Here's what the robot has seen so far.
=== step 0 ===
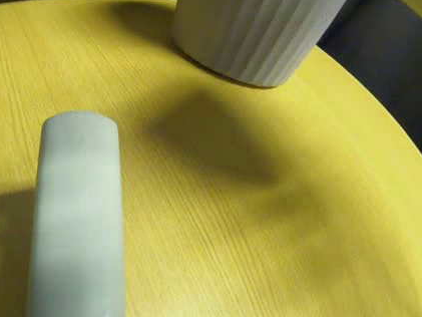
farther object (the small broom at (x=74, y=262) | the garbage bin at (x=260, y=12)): the garbage bin
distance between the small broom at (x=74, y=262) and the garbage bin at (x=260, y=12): 0.318 m
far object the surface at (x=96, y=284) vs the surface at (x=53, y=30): the surface at (x=53, y=30)
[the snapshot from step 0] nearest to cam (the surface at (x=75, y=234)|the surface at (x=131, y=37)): the surface at (x=75, y=234)
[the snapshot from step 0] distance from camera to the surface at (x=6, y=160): 0.203 m
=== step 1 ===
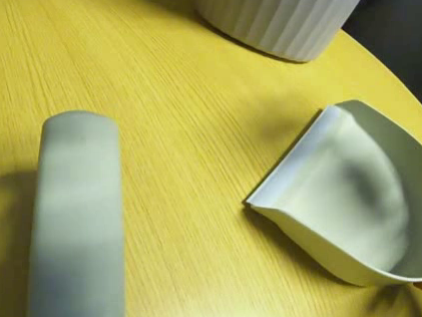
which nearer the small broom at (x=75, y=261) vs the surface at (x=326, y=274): the small broom at (x=75, y=261)
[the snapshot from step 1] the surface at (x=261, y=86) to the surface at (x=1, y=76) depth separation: 0.107 m
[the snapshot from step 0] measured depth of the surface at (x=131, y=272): 0.192 m
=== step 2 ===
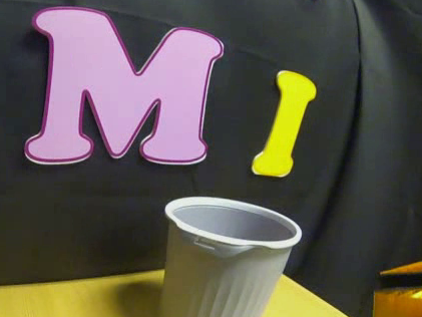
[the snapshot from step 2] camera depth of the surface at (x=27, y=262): 0.444 m
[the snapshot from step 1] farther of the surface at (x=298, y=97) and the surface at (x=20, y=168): the surface at (x=298, y=97)
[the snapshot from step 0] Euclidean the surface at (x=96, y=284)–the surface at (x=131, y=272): 0.112 m
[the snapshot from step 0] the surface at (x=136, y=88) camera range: 0.310 m
